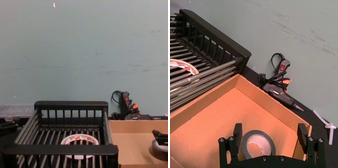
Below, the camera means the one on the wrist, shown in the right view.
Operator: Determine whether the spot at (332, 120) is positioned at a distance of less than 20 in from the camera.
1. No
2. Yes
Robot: 2
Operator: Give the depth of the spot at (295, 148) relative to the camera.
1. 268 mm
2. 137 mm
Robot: 1
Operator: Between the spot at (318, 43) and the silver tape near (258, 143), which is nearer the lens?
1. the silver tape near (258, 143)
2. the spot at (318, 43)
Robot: 1
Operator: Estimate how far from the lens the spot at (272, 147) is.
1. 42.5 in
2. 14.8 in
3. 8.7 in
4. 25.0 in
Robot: 3
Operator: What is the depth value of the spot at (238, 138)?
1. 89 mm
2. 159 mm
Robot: 2
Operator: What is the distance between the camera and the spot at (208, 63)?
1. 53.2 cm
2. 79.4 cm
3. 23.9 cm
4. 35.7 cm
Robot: 4
